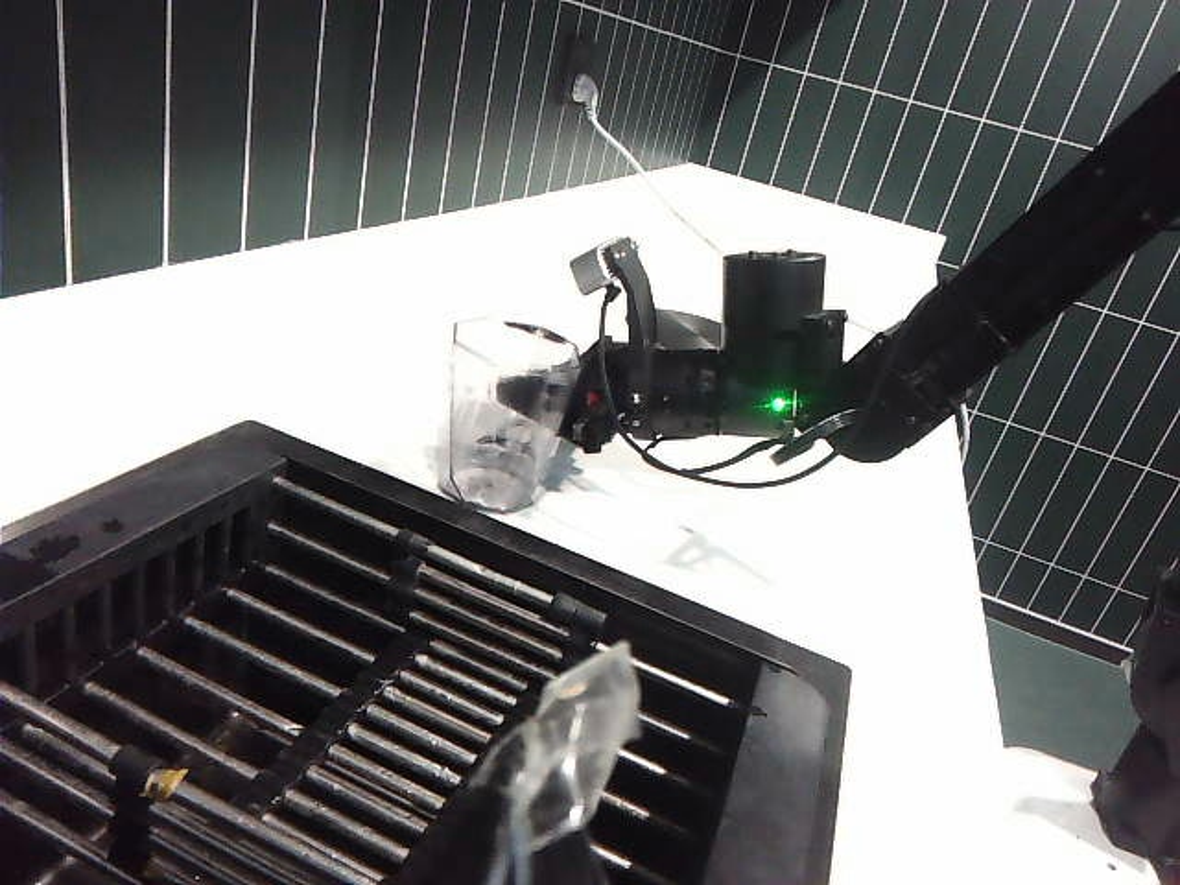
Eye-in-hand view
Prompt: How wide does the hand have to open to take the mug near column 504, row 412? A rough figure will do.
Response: 7 centimeters

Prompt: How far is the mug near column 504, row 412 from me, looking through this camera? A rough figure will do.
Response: 48 centimeters

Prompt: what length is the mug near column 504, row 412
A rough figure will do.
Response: 12 centimeters

